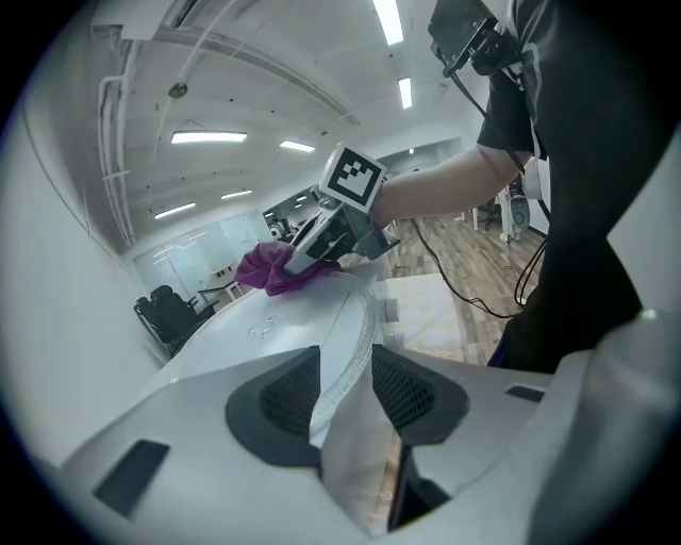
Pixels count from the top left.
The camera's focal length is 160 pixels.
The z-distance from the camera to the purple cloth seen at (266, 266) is 221 mm.
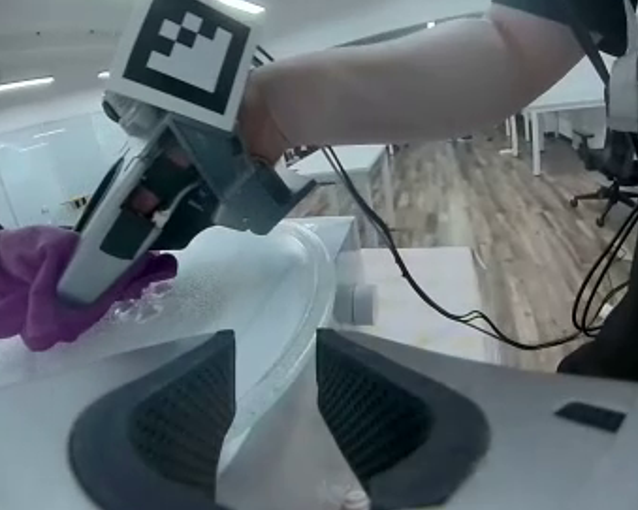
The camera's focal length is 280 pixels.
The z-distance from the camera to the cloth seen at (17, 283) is 110 mm.
